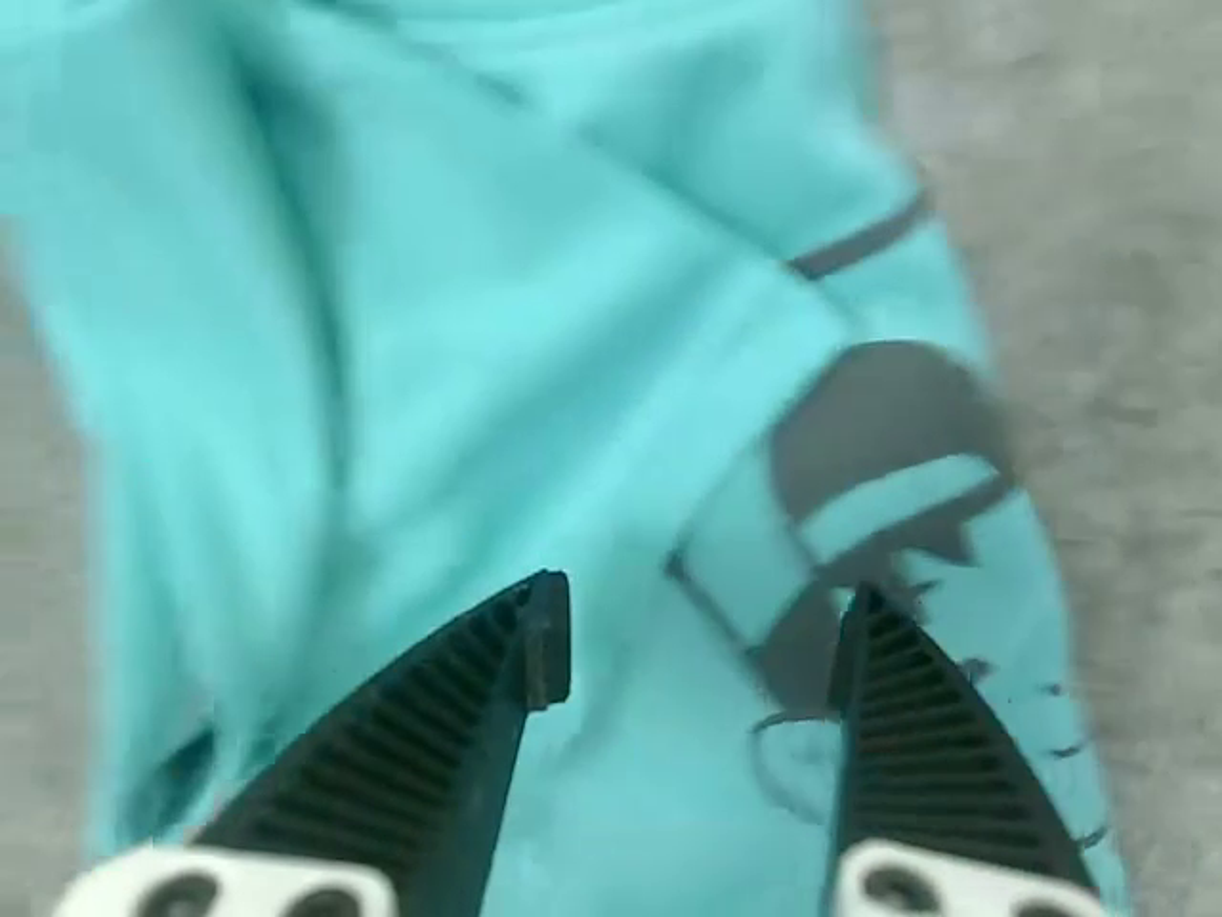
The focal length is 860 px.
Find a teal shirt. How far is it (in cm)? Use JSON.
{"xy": [480, 287], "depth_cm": 12.7}
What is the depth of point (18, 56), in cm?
11.3
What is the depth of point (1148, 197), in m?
0.138
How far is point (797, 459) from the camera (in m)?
0.135
